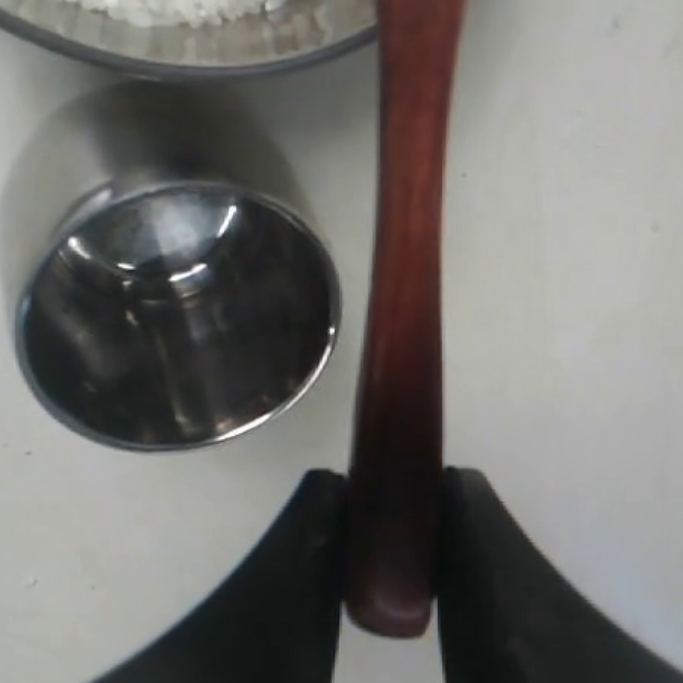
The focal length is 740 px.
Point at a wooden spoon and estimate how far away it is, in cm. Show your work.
Pixel: (396, 462)
Endpoints: (368, 311), (440, 315)
Span in the image = √((440 - 368)² + (315 - 311)²) = 72 px
Real span ≈ 1.0 cm
Distance from the camera = focal length × real span / span in the image = 740 × 1.0 / 72 = 10.3 cm
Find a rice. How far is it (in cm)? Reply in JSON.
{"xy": [144, 15], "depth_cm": 14.8}
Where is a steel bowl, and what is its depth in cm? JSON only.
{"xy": [318, 26], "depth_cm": 15.2}
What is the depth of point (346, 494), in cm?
10.6
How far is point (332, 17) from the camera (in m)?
0.15
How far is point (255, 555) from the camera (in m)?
0.09
